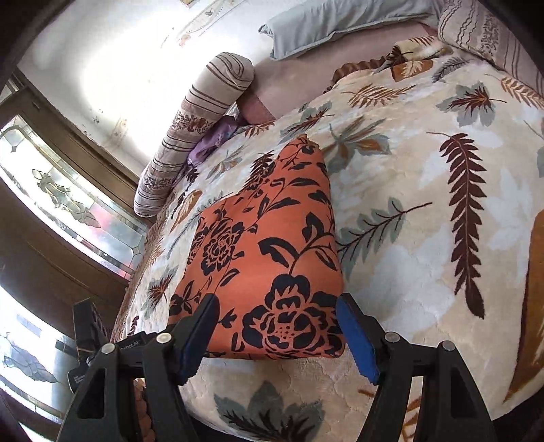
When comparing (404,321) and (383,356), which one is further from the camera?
(404,321)

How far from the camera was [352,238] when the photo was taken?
208mm

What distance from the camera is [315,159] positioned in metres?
0.254

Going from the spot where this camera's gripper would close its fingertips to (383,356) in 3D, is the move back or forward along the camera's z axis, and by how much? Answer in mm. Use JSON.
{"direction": "back", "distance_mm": 64}

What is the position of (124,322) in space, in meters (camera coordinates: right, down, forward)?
(-0.452, 0.246, 0.466)

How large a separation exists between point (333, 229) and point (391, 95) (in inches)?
13.84

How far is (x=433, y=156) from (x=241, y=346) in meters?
0.294

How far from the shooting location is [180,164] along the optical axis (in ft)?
2.192

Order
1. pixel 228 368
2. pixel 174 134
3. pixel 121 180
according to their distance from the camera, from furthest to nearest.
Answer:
1. pixel 121 180
2. pixel 174 134
3. pixel 228 368

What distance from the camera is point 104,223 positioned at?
0.855 meters

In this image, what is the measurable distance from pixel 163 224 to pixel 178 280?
0.402 meters

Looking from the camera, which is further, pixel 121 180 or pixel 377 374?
pixel 121 180

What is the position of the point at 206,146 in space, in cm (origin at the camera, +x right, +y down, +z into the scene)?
(-23.1, -30.7, 61.7)

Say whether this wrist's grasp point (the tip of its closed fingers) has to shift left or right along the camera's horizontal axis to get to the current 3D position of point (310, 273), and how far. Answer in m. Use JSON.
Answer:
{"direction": "right", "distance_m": 0.024}

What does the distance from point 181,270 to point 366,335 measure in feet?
1.308

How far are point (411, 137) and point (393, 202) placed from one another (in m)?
0.129

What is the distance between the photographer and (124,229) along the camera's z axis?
960mm

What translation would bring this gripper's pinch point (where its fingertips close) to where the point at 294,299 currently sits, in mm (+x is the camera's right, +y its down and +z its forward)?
(12, 6, 15)

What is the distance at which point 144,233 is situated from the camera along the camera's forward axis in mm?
1068

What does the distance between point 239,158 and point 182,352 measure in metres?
0.552

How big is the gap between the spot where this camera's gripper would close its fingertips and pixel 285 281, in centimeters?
2.7

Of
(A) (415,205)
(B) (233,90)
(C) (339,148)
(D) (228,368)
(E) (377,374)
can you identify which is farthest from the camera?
(B) (233,90)

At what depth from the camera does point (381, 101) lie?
0.305 meters

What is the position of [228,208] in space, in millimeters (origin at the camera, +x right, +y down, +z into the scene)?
(-73, -47, 315)

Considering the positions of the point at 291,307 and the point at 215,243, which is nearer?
the point at 291,307

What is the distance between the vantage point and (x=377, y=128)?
0.922 ft

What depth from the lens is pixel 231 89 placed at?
0.472 m
